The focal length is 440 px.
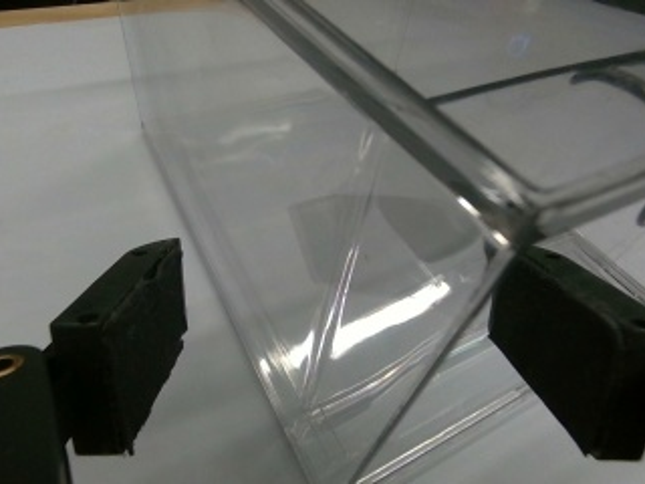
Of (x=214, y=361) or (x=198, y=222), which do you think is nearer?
(x=214, y=361)

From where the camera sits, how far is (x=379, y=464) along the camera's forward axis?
4.99 inches

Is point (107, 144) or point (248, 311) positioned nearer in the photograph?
point (248, 311)

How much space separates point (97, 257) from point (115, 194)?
0.035 m

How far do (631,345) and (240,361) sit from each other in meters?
0.107

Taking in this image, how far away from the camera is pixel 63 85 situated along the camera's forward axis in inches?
9.14

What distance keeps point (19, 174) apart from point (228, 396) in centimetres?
14.0

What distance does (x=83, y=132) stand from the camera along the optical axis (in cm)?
20.8

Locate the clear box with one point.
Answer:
[341,230]

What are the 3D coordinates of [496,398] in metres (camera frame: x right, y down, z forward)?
(0.057, 0.051, 0.146)

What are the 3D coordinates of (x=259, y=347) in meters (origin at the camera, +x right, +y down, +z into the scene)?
(-0.021, 0.035, 0.145)

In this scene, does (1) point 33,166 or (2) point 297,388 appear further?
(1) point 33,166

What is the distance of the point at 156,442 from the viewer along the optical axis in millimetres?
122

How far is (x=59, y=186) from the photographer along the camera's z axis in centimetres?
18.2

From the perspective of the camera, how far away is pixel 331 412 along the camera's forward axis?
13.3 centimetres

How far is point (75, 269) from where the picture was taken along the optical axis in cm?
15.6

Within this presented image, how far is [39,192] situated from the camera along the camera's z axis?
178 mm

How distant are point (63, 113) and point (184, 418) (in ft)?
0.572
